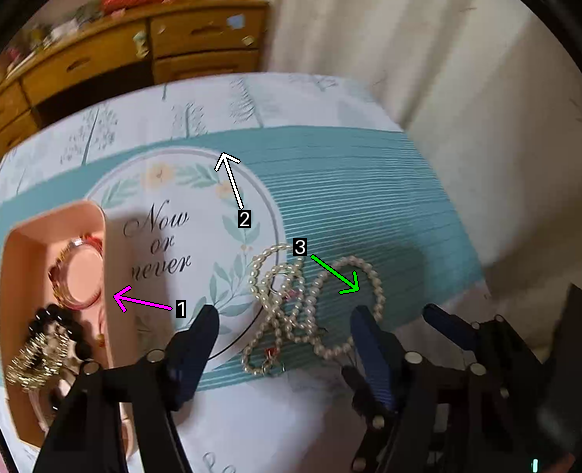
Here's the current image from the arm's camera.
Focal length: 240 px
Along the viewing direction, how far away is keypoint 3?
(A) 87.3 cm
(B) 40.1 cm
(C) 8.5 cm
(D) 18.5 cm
D
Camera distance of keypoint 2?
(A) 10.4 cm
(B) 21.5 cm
B
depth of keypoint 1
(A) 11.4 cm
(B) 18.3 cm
A
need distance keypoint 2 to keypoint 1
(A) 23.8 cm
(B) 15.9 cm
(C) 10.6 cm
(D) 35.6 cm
B
